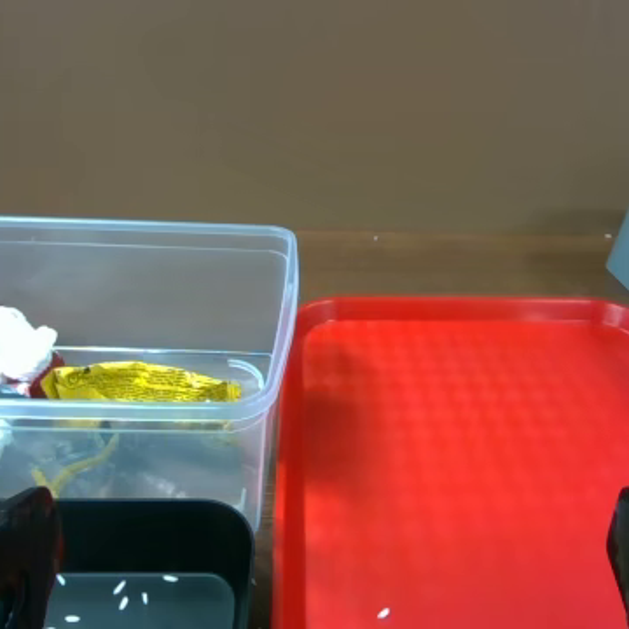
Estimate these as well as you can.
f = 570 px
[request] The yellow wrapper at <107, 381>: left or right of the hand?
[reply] left
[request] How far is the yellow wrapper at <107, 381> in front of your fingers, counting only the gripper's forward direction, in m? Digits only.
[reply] 0.198
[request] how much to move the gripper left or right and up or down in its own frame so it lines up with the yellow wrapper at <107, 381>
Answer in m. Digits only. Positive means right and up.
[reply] [-0.130, -0.101]
